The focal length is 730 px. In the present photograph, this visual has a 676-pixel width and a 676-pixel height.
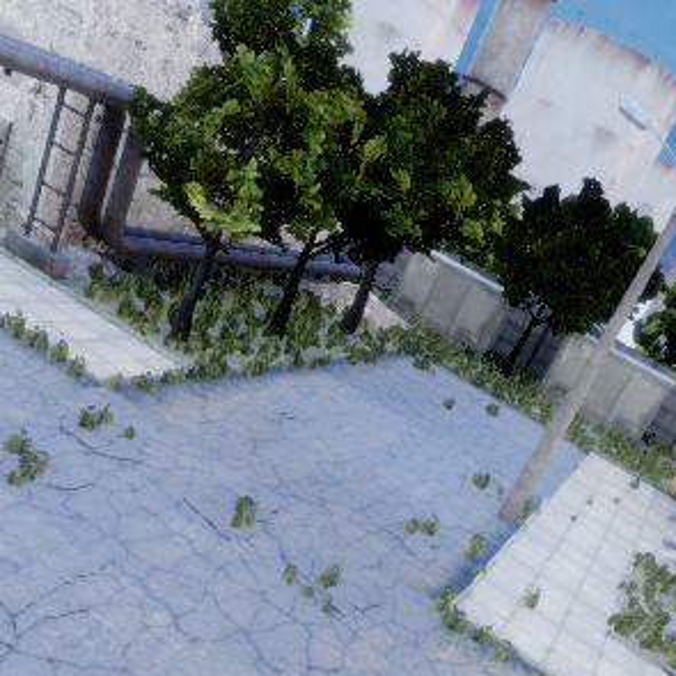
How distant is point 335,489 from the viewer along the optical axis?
54.3 feet

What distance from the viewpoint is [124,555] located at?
37.8 feet

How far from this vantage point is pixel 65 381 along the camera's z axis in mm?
16507

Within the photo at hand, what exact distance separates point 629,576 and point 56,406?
14372 millimetres

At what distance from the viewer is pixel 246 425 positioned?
18.0 metres

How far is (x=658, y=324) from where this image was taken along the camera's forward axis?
4303 centimetres

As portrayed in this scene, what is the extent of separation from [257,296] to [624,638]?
19.0m

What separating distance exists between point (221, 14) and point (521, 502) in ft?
46.4

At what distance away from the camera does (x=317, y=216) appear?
21.2m

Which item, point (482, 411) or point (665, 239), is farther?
point (482, 411)

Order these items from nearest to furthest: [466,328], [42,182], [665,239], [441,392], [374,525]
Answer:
[374,525], [665,239], [42,182], [441,392], [466,328]

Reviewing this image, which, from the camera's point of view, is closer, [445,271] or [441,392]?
[441,392]

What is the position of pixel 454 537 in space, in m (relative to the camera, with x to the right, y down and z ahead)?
(2.78, 4.75, 16.56)

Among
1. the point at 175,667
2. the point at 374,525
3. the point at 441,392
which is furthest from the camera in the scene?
the point at 441,392

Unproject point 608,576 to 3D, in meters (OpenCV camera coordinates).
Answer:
(7.18, 6.32, 17.88)

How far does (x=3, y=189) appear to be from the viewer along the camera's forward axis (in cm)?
2482

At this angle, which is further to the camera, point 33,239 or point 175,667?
point 33,239

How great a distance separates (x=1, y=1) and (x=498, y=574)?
2111cm

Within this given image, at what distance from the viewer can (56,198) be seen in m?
24.4

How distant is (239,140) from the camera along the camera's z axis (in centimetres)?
2192

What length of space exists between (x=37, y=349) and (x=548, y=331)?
90.9 ft

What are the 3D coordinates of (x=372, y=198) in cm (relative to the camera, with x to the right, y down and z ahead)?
(118, -382, 2256)

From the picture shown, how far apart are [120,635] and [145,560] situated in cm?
185
